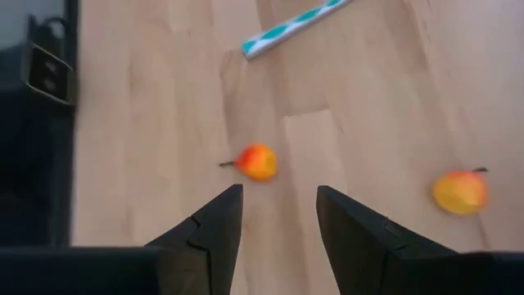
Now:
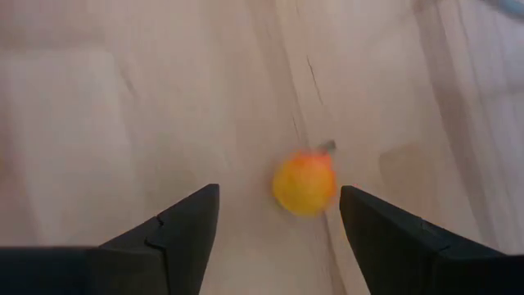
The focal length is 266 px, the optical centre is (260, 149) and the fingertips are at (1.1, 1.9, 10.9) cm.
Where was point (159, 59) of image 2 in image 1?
[357, 114]
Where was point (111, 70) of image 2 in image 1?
[332, 122]
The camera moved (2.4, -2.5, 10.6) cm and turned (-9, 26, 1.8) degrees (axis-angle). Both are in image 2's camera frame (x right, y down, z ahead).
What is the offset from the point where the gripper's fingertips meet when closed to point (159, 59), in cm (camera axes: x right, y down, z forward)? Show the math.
Same point in image 1: (357, 114)
Lens distortion: small
With the camera's turn undone = (357, 114) rotated by (9, -26, -1.8) degrees = (231, 72)
Shift in x = 231 - 159 = 72 px
Pixels from centre = 231 - 260 = -29 px
Depth = (focal length * move right - pixels from centre * move ahead) / shift = (266 * 2.4 - (-29) * 10.6) / 72 = (638.4 - (-307.4)) / 72 = 945.8 / 72 = 13.1 cm
Right of the camera = (x - centre x) * depth / focal length = (159 - 260) * 13.1 / 266 = -5.0 cm
Down from the camera = (y - centre y) * depth / focal length = (59 - 149) * 13.1 / 266 = -4.4 cm
From the fingertips = (right, down, depth) - fingertips = (-5.0, -4.4, 13.1) - (1.1, 1.9, 10.9) = (-6.1, -6.3, 2.2) cm
Between the fingers? no
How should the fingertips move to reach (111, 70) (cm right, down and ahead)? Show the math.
Same point in image 1: (332, 122)
Lens distortion: small
With the camera's turn undone = (332, 122) rotated by (9, -26, -1.8) degrees = (207, 78)
Shift in x = 207 - 111 = 96 px
Pixels from centre = 207 - 260 = -53 px
Depth = (focal length * move right - pixels from centre * move ahead) / shift = (266 * 2.4 - (-53) * 10.6) / 96 = (638.4 - (-561.8)) / 96 = 1200.2 / 96 = 12.5 cm
Right of the camera = (x - centre x) * depth / focal length = (111 - 260) * 12.5 / 266 = -7.0 cm
Down from the camera = (y - centre y) * depth / focal length = (70 - 149) * 12.5 / 266 = -3.7 cm
From the fingertips = (right, down, depth) - fingertips = (-7.0, -3.7, 12.5) - (1.1, 1.9, 10.9) = (-8.1, -5.6, 1.6) cm
Between the fingers? no
